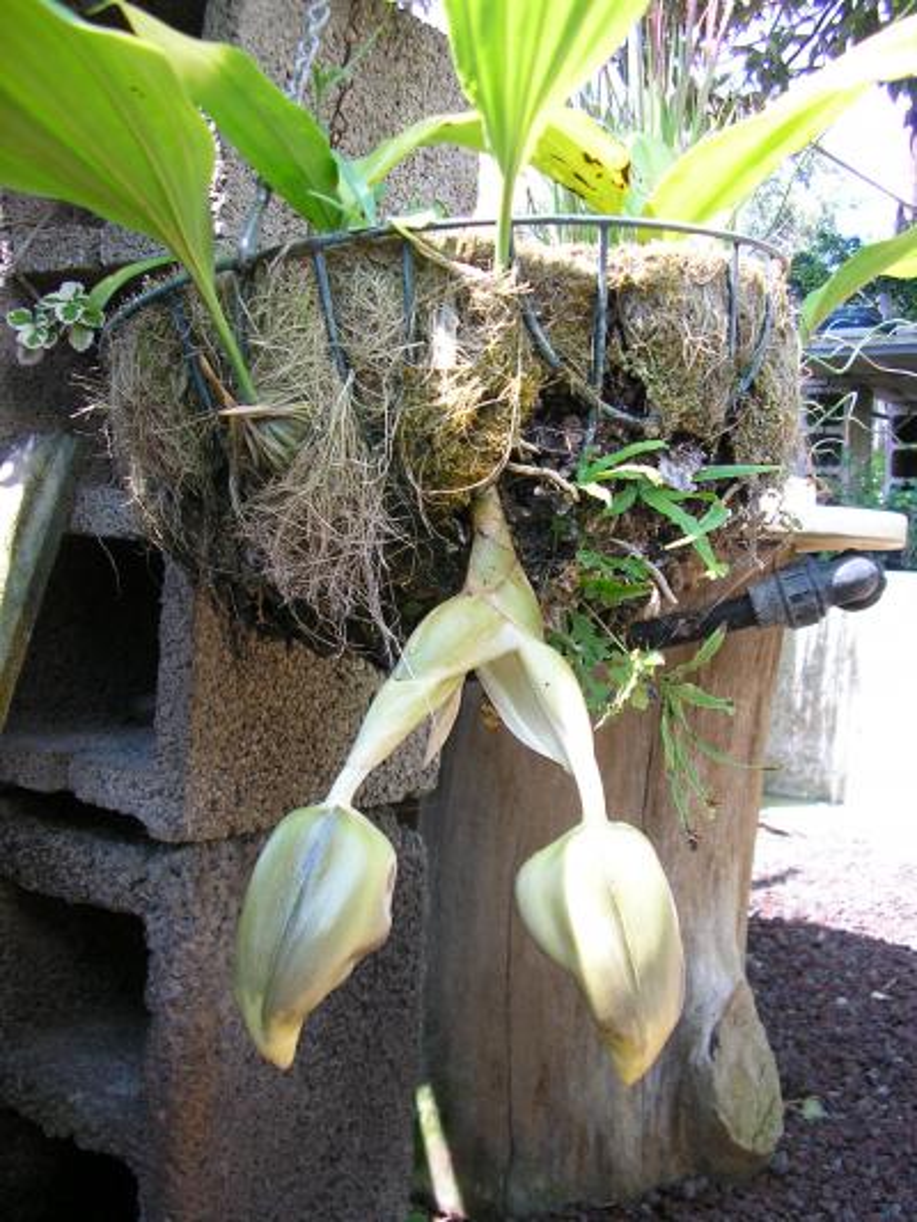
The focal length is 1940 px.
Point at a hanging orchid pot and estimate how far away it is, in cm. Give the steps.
Position in the image: (457, 416)
Edges: (120, 457), (794, 381)
Size in pixels = √((794 - 120)² + (457 - 381)²) = 678 px
Real size ≈ 29.1 cm
Depth = focal length · real size / size in pixels = 1940 · 29.1 / 678 = 83.3 cm
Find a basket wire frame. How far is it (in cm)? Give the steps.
Position in the image: (528, 310)
Edges: (129, 301), (771, 306)
Size in pixels = √((771 - 129)² + (306 - 301)²) = 642 px
Real size ≈ 26.9 cm
Depth = focal length · real size / size in pixels = 1940 · 26.9 / 642 = 81.3 cm
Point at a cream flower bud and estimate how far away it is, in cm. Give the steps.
Position in the image: (310, 920)
Edges: (260, 1051), (351, 808)
Size in pixels = √((351 - 260)² + (1051 - 808)²) = 259 px
Real size ≈ 9.7 cm
Depth = focal length · real size / size in pixels = 1940 · 9.7 / 259 = 72.7 cm
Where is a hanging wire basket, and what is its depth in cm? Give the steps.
Position in the image: (416, 351)
Edges: (134, 482), (780, 290)
Size in pixels = √((780 - 134)² + (482 - 290)²) = 674 px
Real size ≈ 29.1 cm
Depth = focal length · real size / size in pixels = 1940 · 29.1 / 674 = 83.8 cm
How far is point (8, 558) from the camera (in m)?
1.081
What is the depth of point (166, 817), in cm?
109.0
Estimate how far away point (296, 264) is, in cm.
82.7
